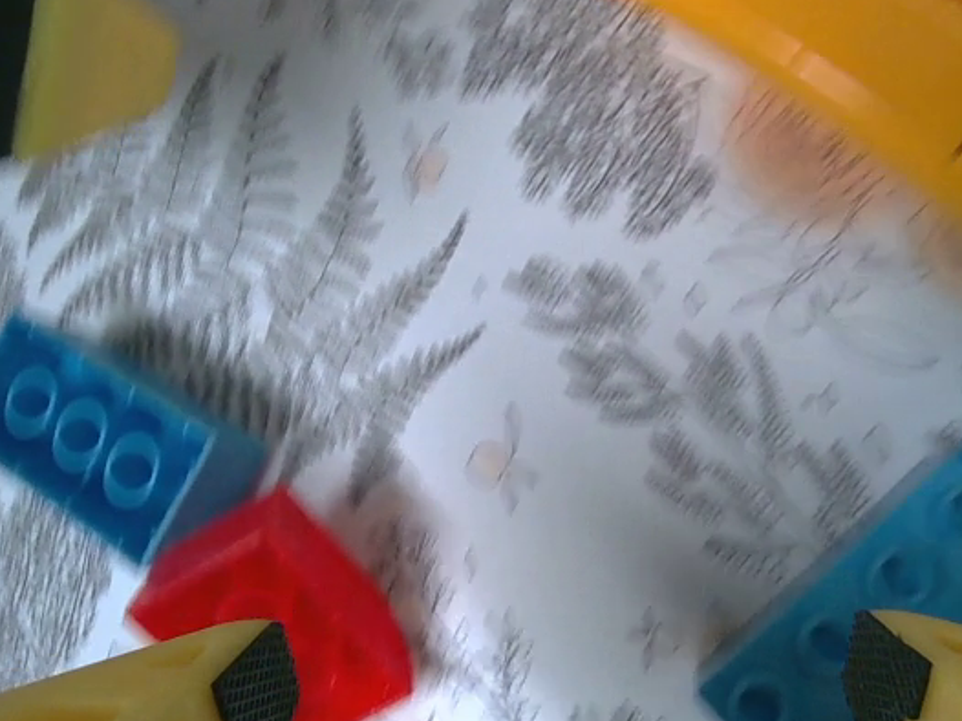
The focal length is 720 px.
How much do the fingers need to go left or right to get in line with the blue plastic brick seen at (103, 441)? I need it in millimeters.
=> Left: 100 millimeters.
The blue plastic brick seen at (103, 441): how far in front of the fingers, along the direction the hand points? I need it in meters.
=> 0.064 meters.
